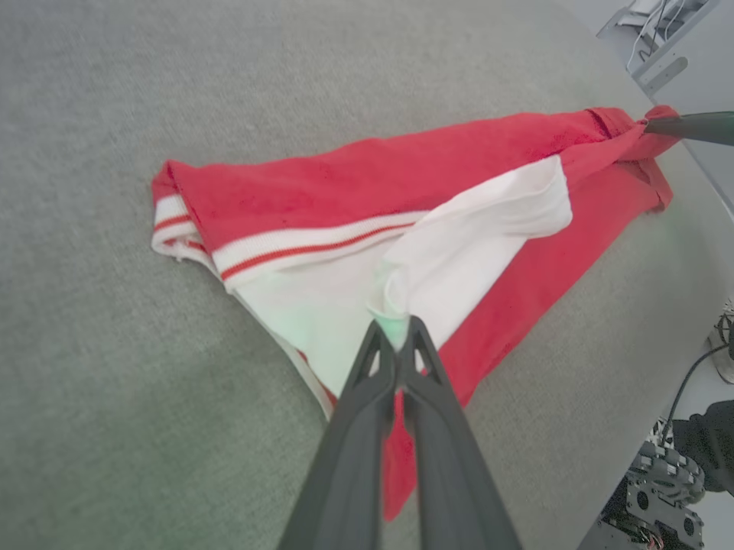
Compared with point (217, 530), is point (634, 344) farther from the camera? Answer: Yes
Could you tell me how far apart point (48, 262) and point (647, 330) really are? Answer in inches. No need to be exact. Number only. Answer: 15
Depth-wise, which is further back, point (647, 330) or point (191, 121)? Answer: point (647, 330)
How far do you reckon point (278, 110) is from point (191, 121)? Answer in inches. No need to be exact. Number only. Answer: 2
